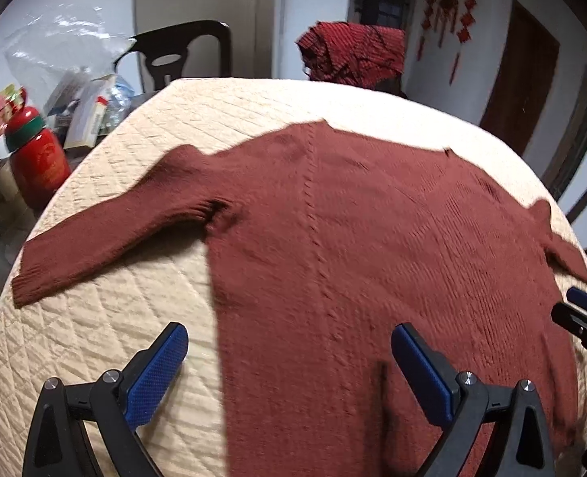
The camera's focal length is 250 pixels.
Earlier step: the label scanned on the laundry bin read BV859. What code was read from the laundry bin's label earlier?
The laundry bin's label read BV859.

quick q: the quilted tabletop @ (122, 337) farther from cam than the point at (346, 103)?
Nope

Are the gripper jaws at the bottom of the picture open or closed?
The gripper jaws are open, with a clear gap between them.

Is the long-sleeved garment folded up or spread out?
Spread out flat

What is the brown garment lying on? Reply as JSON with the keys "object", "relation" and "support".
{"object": "brown garment", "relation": "on", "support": "cream quilted surface"}

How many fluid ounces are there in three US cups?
Three US cups equal 24 US fluid ounces.

